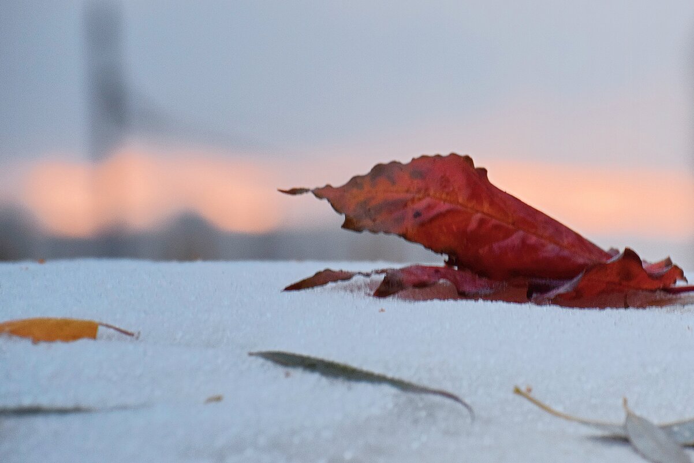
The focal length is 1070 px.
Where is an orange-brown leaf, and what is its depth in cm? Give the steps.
Pixel: (461, 218)
Edges: (288, 189), (605, 259)
Size in the image = √((605 − 288)² + (259 − 189)²) = 325 px
Physical size ≈ 8.4 cm
Distance = focal length × physical size ÷ size in the image = 1070 × 8.4 ÷ 325 = 27.7 cm
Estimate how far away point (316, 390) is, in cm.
19.6
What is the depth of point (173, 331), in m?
0.23
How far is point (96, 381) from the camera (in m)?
0.20
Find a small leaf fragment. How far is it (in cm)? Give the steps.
Pixel: (353, 373)
Edges: (248, 352), (471, 407)
Size in the image = √((471 − 248)² + (407 − 352)²) = 230 px
Physical size ≈ 4.3 cm
Distance = focal length × physical size ÷ size in the image = 1070 × 4.3 ÷ 230 = 20.0 cm
